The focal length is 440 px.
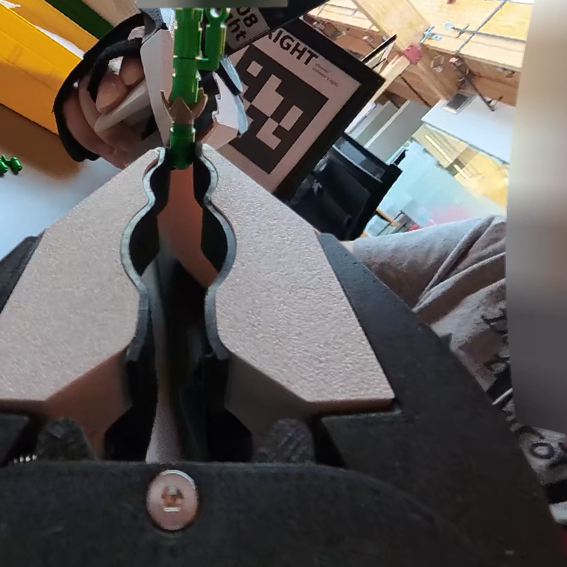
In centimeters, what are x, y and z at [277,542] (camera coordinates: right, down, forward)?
(-0.2, 2.6, 5.4)

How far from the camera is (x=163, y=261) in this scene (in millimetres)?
448

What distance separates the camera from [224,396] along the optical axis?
8.3cm

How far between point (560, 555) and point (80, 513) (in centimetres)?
5.3

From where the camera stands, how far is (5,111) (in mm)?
430

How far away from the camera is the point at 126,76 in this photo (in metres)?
0.190

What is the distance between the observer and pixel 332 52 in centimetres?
64.2

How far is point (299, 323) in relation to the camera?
8.1cm

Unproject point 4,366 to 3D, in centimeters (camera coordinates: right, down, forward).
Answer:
(-4.3, 1.3, 6.5)

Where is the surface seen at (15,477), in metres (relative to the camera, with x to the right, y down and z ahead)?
(-0.032, 0.022, 0.052)

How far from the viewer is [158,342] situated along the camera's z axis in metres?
0.368

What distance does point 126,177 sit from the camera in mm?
105

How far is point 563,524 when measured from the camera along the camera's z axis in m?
0.361
